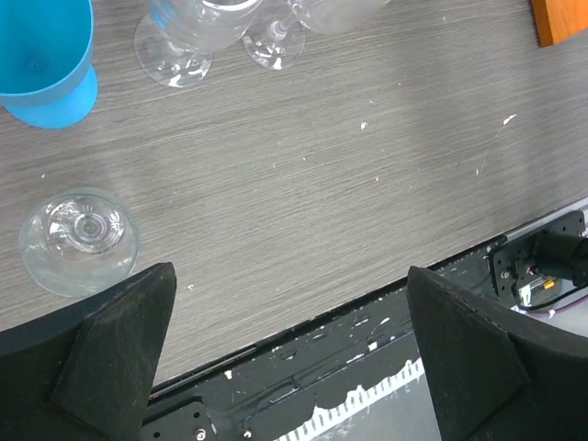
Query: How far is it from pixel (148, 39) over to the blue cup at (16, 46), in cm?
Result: 11.2
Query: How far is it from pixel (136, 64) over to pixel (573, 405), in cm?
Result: 37.7
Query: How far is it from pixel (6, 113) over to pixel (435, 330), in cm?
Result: 35.4
